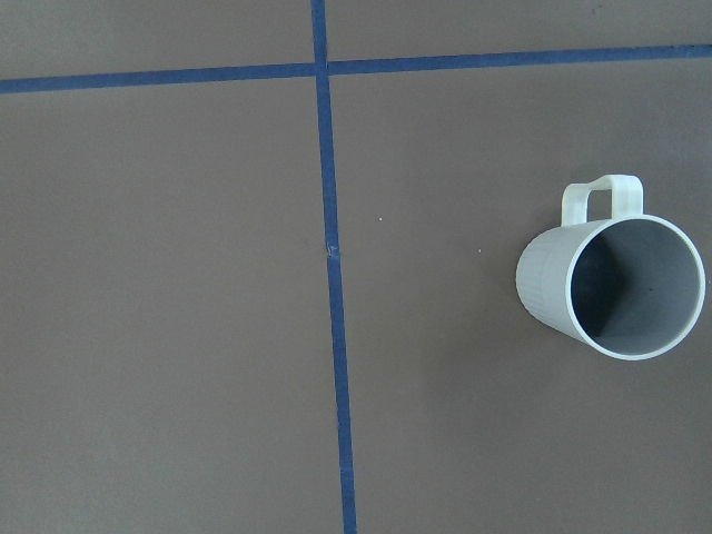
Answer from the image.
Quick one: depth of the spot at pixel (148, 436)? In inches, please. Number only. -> 15.2
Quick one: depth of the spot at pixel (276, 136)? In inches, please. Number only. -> 15.0
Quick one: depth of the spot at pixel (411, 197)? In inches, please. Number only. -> 15.1
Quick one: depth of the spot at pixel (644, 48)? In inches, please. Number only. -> 15.2
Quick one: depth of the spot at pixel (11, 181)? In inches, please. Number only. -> 14.8
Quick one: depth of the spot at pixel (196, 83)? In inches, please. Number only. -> 14.8
